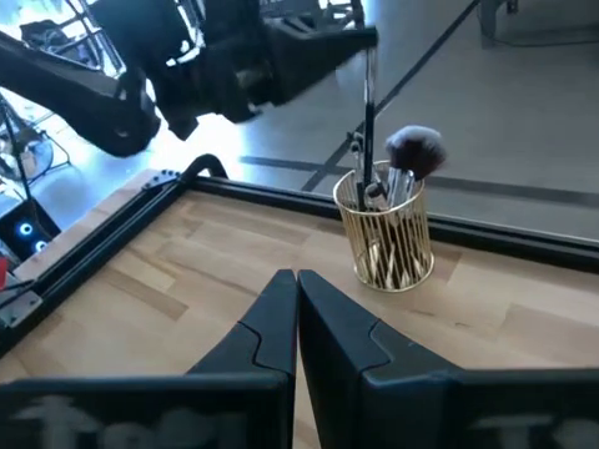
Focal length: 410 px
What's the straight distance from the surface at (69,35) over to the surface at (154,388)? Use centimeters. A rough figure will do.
around 496 cm

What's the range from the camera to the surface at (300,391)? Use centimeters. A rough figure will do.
around 36 cm

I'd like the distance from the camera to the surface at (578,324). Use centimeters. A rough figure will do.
around 34 cm

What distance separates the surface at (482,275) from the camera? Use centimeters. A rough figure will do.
around 40 cm

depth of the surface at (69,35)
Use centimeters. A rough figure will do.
around 394 cm

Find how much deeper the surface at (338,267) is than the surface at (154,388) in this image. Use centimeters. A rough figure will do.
around 42 cm

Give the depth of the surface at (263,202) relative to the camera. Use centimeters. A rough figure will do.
around 58 cm

